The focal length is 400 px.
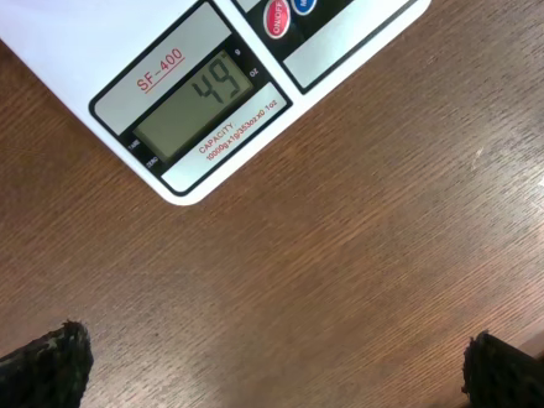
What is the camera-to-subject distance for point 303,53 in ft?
0.564

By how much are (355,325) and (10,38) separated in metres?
0.214

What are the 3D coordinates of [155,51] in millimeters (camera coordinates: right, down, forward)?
(-47, -62, 164)

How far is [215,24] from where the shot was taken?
0.163 m

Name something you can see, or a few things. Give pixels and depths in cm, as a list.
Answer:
- bench (420, 235): 21.7 cm
- scale (203, 99): 17.4 cm

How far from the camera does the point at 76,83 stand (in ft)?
0.543

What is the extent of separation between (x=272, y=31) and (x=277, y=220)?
91 mm

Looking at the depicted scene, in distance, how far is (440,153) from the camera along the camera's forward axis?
0.204 metres

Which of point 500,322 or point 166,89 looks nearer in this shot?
point 166,89

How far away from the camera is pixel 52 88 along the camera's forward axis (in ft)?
0.542

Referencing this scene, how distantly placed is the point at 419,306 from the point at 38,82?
0.228 metres

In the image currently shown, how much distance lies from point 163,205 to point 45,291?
8.1 cm

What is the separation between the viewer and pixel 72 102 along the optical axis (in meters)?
0.168

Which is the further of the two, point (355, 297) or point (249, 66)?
point (355, 297)

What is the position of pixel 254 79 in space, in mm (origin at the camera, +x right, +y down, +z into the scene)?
(-8, -53, 174)

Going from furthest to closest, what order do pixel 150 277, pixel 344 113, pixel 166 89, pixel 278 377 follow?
pixel 278 377 > pixel 150 277 > pixel 344 113 > pixel 166 89

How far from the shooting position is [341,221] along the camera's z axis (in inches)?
8.37

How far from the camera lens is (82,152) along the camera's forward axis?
7.72 inches
